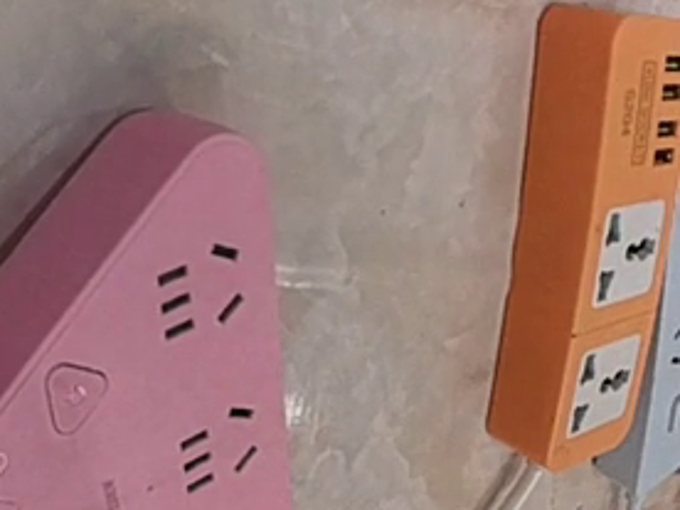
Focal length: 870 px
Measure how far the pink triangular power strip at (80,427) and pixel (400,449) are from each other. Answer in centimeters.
I'd say 14.6 cm.
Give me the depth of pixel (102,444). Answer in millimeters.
Close to 175 mm.
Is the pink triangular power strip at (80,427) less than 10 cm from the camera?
No
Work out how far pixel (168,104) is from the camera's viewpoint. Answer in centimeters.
Roughly 20.4 cm from the viewpoint.
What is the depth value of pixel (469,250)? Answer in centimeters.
Its depth is about 28.1 cm.
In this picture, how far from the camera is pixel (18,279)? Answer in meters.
It's about 0.173 m away.
